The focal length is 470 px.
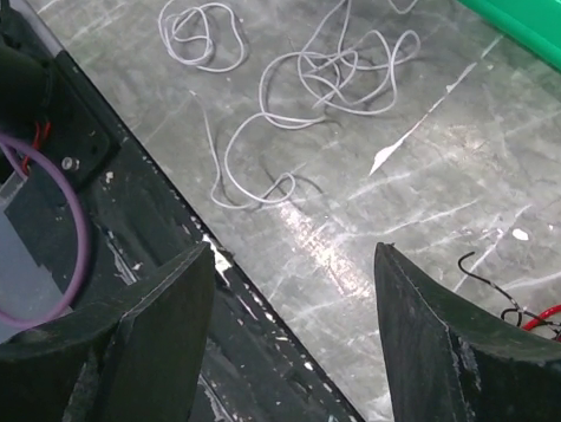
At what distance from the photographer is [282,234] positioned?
29.7 cm

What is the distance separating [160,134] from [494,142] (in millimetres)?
231

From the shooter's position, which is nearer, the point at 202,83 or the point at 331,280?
the point at 331,280

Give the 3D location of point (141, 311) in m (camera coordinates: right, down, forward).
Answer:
(-0.027, 0.019, 0.092)

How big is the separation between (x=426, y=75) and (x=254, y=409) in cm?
22.8

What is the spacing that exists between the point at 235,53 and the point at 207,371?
21.7 cm

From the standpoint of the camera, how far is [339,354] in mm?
273

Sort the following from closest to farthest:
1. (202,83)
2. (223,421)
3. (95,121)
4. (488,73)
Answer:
(488,73) → (223,421) → (202,83) → (95,121)

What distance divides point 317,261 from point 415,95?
0.117 m

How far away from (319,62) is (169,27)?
5.19 inches

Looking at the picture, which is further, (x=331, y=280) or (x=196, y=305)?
(x=331, y=280)

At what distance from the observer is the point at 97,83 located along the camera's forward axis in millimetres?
381

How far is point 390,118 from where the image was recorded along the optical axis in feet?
0.908

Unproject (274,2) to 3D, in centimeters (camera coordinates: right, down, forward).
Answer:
(-0.4, -14.6, 32.1)

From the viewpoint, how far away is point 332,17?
30.1cm

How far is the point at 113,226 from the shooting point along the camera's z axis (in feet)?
1.147

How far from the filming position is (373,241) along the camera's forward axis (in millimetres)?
272

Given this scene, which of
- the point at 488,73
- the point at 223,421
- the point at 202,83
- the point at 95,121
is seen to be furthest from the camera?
the point at 95,121

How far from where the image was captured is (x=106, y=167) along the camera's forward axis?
36.2 centimetres

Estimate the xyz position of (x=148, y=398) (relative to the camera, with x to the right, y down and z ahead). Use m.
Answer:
(-0.026, 0.037, 0.093)

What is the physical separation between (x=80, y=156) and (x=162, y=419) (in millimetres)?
303

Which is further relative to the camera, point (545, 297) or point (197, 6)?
point (197, 6)

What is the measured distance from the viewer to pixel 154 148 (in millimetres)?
348
